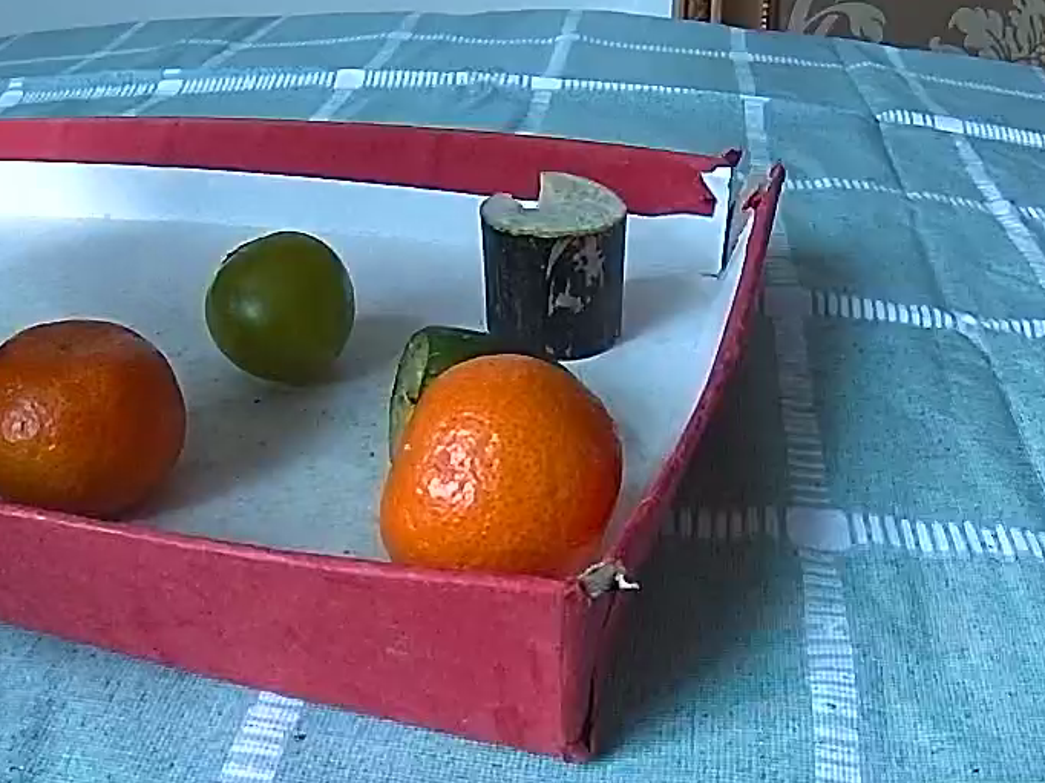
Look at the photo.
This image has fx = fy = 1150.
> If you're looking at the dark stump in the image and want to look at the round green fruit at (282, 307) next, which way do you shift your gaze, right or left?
left
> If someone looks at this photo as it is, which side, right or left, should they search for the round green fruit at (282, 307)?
left
